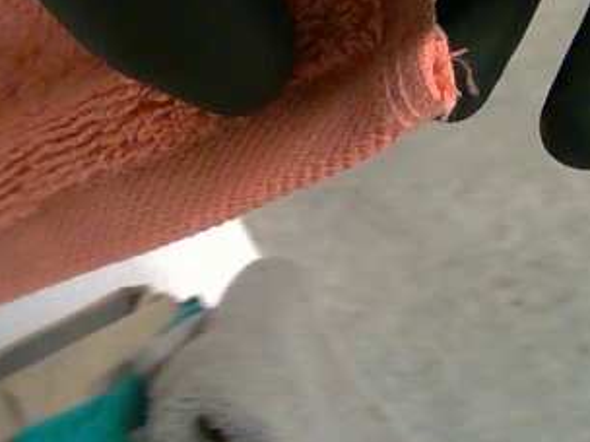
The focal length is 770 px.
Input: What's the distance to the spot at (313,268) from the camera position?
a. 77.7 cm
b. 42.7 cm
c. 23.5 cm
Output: a
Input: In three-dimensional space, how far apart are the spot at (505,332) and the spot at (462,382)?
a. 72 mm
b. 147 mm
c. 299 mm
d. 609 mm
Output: a
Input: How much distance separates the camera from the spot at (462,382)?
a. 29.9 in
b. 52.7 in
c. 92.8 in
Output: a
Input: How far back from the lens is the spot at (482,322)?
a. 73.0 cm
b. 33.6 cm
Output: a
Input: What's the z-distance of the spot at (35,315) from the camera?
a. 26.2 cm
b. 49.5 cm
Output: b
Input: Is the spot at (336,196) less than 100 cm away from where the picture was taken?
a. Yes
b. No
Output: a
